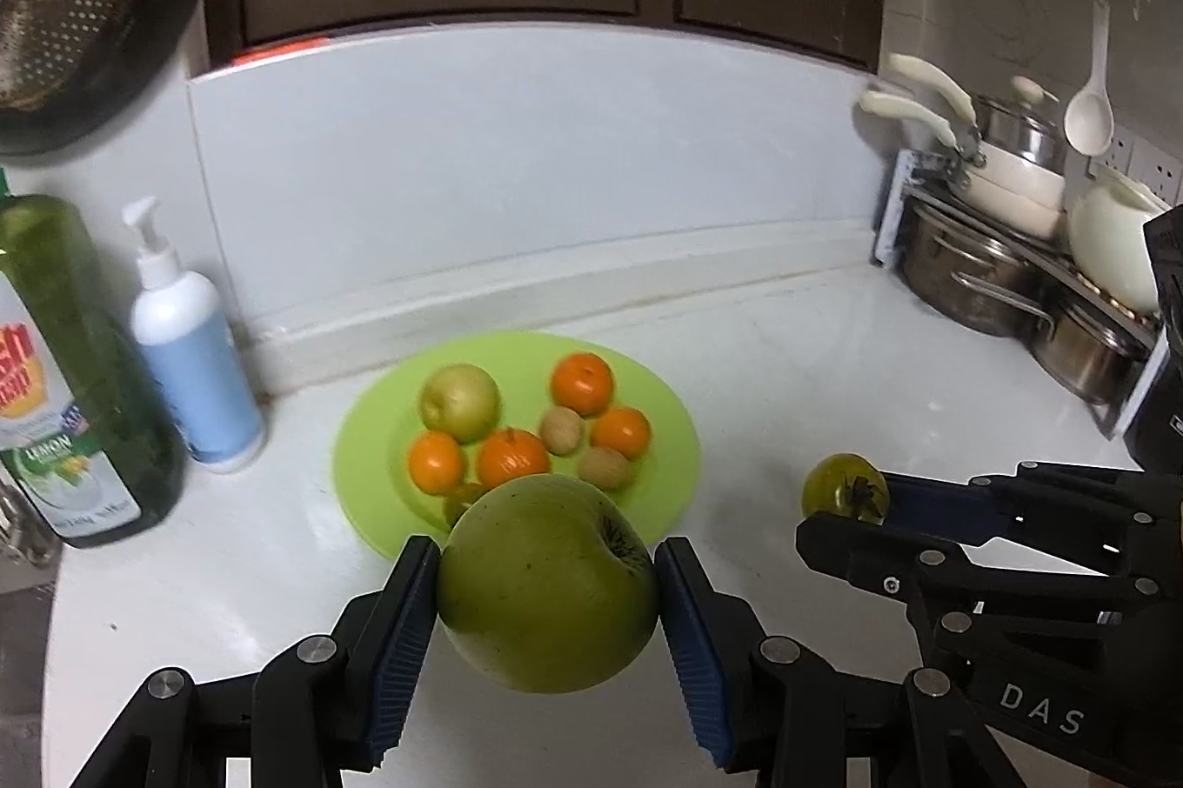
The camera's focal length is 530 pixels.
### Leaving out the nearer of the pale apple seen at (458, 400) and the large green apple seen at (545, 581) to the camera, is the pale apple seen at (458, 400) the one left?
yes

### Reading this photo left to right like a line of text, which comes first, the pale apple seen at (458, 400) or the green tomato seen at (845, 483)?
the pale apple

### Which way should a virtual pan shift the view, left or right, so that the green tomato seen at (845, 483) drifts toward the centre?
right

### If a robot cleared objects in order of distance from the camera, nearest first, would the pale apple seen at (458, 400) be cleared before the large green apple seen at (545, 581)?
no

